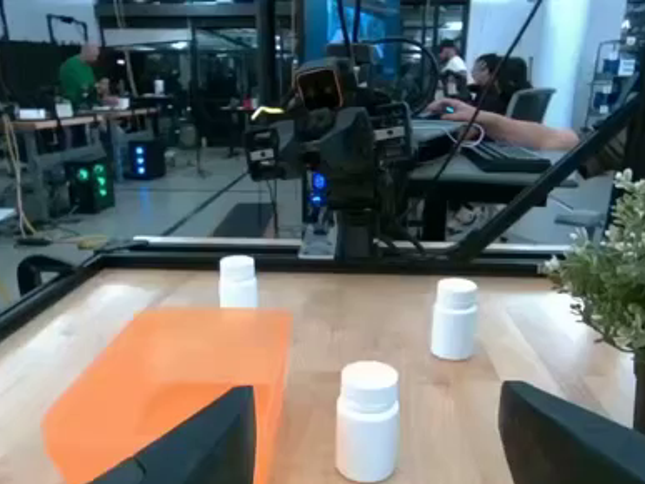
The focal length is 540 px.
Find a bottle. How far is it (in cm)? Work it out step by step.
Position in the image: (365, 428)
Edges: (368, 361), (368, 483)
Size in the image = 483 - 361 = 122 px
Physical size ≈ 7.8 cm
Distance = focal length × physical size / size in the image = 540 × 7.8 / 122 = 34.5 cm
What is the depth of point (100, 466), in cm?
29.6
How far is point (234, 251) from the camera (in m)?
0.809
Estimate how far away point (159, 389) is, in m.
0.456
